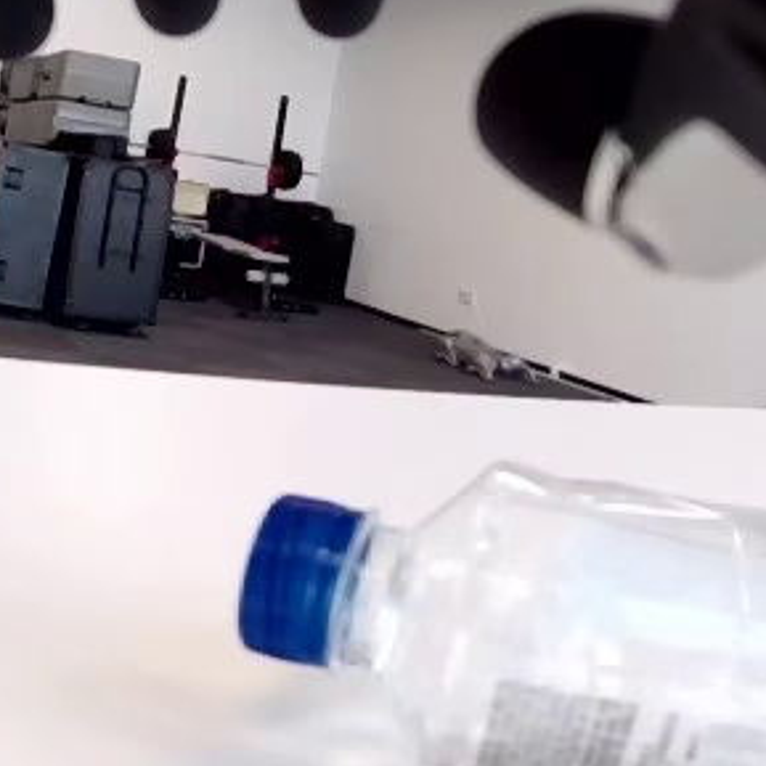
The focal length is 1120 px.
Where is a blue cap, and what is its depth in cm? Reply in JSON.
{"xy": [303, 536], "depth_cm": 18.4}
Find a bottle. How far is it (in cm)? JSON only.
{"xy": [581, 642], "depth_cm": 15.5}
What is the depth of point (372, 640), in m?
0.178
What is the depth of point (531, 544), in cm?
16.5
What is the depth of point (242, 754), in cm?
18.4
